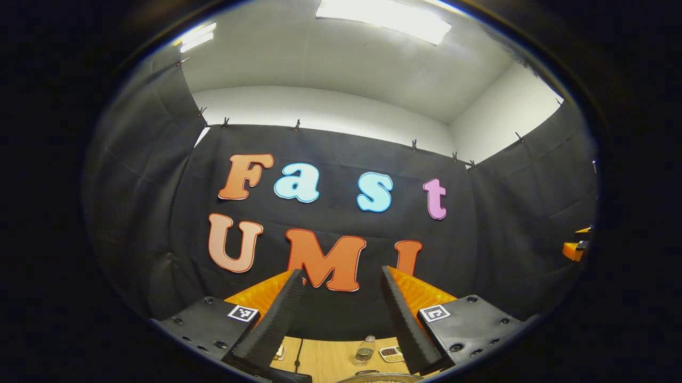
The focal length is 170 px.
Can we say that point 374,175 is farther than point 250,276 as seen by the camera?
Yes

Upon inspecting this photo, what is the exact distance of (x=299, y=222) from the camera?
72.7 centimetres

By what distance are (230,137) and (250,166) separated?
0.316 metres

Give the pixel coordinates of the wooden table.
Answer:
[325,359]

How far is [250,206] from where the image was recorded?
71.9cm

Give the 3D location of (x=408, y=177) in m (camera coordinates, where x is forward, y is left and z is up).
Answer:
(0.924, -0.390, 0.106)

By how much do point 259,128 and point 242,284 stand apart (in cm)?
99.1

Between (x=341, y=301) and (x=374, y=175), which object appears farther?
(x=374, y=175)

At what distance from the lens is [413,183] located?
912 millimetres

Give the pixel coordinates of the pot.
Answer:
(375, 379)

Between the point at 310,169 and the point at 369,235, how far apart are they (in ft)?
1.514

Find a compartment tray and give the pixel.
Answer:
[391, 352]

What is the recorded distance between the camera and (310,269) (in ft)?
2.121

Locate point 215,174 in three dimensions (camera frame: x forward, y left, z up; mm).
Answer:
(745, 684, 117)

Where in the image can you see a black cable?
(298, 352)

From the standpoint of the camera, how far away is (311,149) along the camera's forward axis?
2.949 feet

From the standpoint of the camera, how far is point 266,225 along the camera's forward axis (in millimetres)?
697

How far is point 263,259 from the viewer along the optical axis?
2.080 feet

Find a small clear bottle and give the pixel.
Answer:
(365, 351)

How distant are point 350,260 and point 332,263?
82 millimetres

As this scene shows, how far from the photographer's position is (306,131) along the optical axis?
37.00 inches
